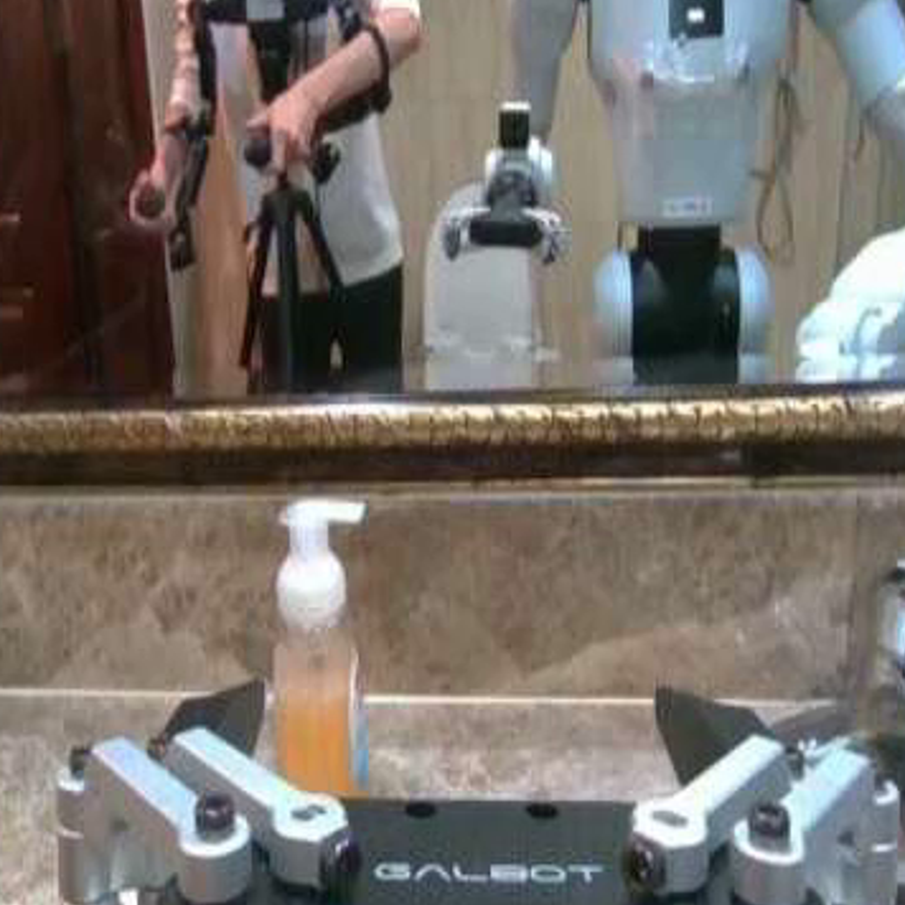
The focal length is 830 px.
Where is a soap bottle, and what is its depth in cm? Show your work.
Location: (316, 654)
Opposite edges: (275, 648), (354, 647)
Apparent span = √((354 - 275)² + (648 - 647)²) = 79 px
Actual span ≈ 4.8 cm
Depth = focal length × actual span / apparent span = 830 × 4.8 / 79 = 50.4 cm
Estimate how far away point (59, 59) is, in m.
1.87
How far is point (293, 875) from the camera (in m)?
0.14
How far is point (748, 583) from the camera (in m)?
0.58
